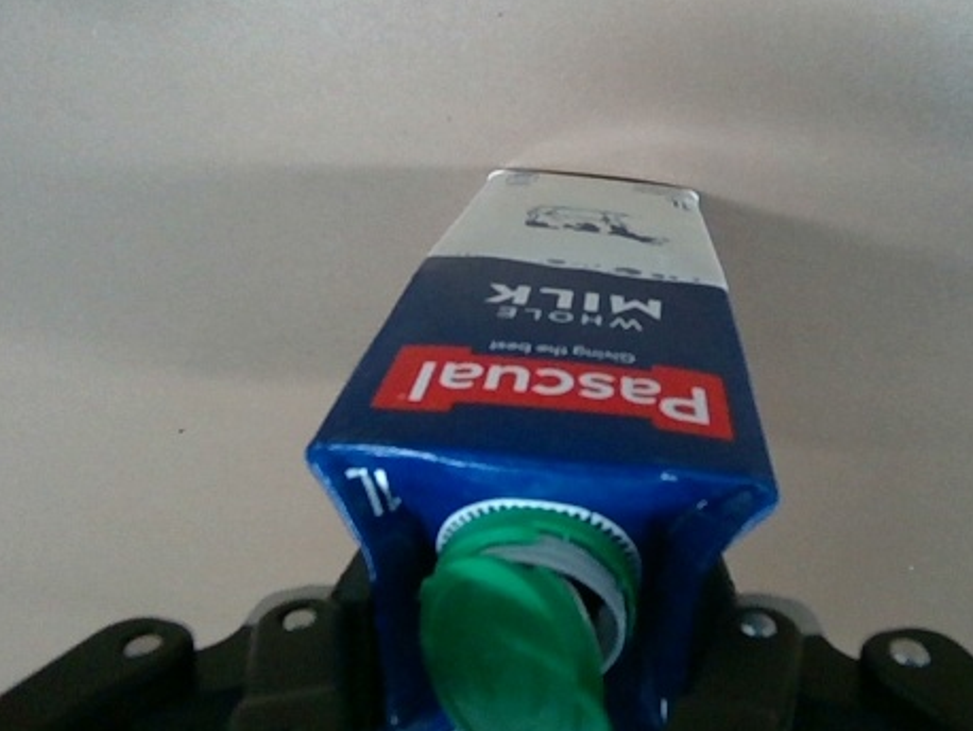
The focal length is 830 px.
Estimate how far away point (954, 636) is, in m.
0.358
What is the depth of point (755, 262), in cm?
30.3
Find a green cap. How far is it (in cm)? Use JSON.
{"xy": [513, 647], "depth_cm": 10.6}
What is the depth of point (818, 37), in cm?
27.8
